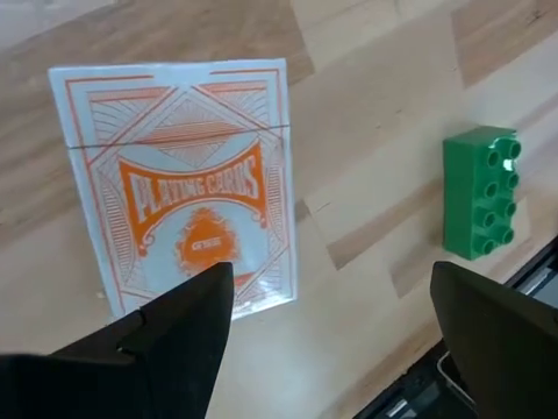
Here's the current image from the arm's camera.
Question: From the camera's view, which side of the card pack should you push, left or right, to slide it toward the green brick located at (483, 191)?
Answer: left

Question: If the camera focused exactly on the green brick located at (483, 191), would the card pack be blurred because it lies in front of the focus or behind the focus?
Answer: in front of the focus

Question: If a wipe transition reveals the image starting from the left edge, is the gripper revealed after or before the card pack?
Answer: after

